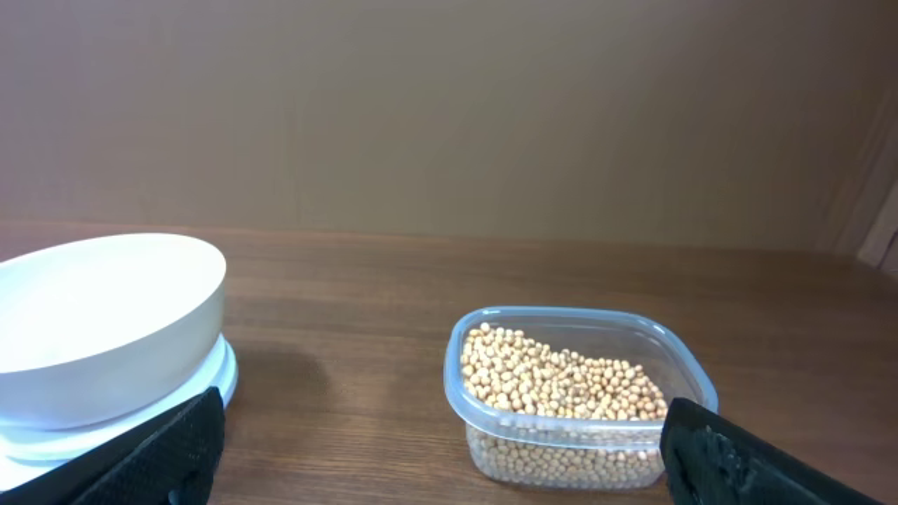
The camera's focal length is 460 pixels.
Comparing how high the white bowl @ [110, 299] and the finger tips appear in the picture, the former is higher.
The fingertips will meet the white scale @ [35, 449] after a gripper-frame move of 0.237 meters left, 0.141 meters down and 0.116 meters forward.
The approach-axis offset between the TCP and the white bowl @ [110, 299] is 0.239 meters.
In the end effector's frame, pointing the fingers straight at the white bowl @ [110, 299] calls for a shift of 0.270 meters left and 0.114 meters down.
